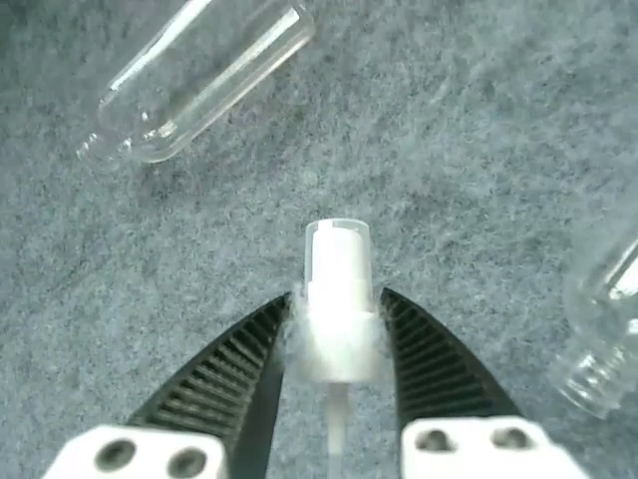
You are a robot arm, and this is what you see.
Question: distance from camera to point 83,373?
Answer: Approximately 0.232 meters

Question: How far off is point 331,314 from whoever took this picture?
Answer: Approximately 0.115 meters

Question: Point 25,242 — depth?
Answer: Approximately 0.248 meters

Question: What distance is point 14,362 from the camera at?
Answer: Approximately 0.253 meters

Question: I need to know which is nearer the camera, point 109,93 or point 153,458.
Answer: Point 153,458

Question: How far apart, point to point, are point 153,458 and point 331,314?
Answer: Approximately 0.055 meters

